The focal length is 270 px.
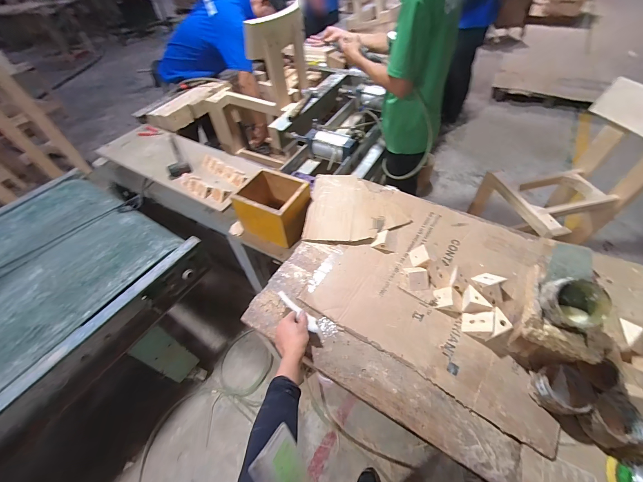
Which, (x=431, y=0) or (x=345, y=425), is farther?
(x=345, y=425)

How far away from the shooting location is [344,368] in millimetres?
615

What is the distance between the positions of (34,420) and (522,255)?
1.497 meters

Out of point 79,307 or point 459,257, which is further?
point 79,307

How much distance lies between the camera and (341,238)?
2.733ft

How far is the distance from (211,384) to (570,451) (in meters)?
1.318

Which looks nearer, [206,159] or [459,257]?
[459,257]

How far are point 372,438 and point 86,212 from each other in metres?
1.516

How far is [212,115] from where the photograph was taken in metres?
1.521

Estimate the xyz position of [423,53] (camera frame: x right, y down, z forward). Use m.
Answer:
(0.319, -0.591, 0.864)

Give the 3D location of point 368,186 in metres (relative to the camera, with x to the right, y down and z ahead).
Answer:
(0.168, -0.198, 0.989)

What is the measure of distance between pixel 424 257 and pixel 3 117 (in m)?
2.837

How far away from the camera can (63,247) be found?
1.007 meters

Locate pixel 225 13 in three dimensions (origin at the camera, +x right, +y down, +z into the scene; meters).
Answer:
(-0.477, -1.134, 1.368)

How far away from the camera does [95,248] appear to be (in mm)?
1002

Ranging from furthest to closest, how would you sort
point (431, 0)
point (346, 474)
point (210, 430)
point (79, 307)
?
point (210, 430), point (346, 474), point (79, 307), point (431, 0)

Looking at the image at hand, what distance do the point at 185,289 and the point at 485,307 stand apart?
102.6 cm

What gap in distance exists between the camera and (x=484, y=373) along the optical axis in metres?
0.586

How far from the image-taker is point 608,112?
1193 millimetres

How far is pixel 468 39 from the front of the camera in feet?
6.696

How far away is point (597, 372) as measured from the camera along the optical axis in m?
0.528

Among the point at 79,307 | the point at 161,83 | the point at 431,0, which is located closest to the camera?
the point at 431,0

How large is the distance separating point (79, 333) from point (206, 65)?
1.438 m
